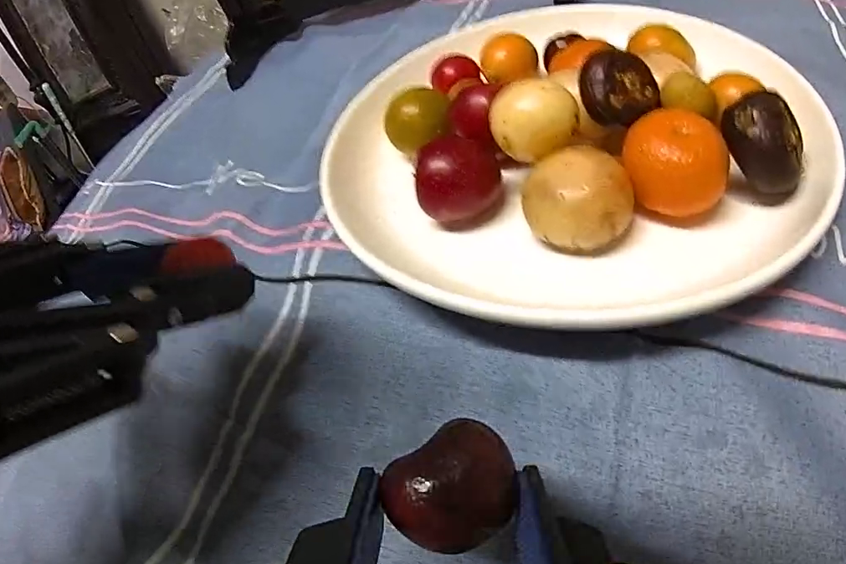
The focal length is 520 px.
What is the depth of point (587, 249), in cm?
20.3
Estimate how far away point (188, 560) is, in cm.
18.4
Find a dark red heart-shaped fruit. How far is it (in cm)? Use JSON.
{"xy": [449, 484], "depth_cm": 11.3}
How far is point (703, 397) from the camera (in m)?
0.161
